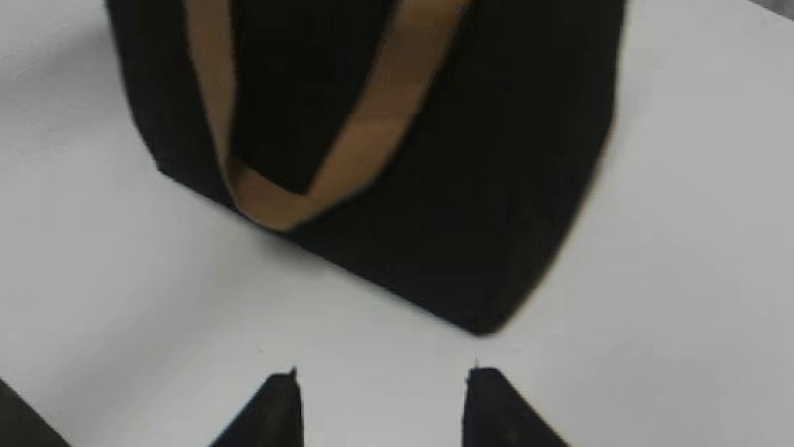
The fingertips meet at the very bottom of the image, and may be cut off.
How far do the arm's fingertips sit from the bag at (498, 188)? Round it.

0.20m

